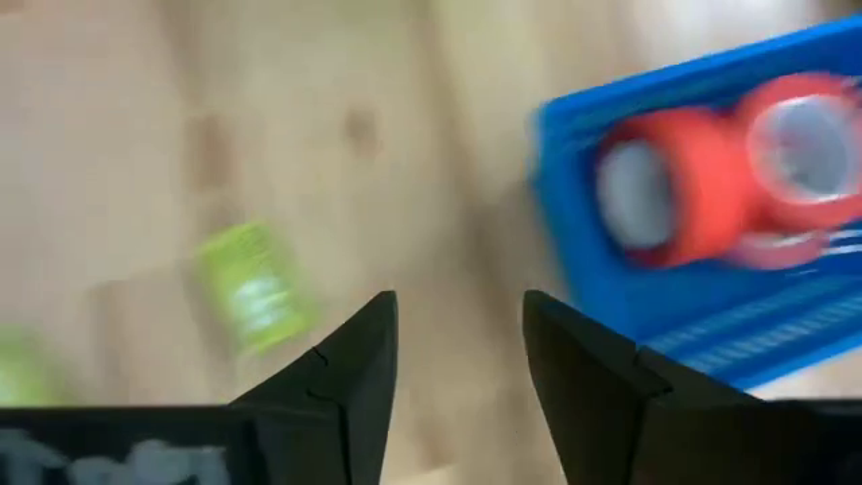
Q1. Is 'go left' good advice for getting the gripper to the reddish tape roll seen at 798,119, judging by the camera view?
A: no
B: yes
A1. A

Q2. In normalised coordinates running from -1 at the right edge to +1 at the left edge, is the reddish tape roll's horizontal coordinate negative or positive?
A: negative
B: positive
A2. A

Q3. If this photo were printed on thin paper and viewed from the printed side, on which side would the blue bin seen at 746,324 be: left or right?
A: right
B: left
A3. A

